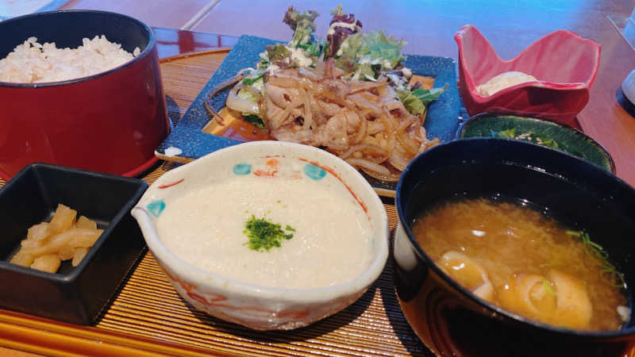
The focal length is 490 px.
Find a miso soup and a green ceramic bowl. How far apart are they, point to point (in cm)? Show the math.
Miso soup: pixel (525, 263), depth ~ 23.3 cm
Green ceramic bowl: pixel (537, 135), depth ~ 35.5 cm
Gap across the image ~ 9.4 cm
Depth gap = 35.5 - 23.3 = 12.2 cm
Total distance = sqrt(gap across the image**2 + depth gap**2) = sqrt(9.4**2 + 12.2**2) = 15.4 cm
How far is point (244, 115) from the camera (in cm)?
41.1
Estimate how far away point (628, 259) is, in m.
0.224
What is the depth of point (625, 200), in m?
0.222
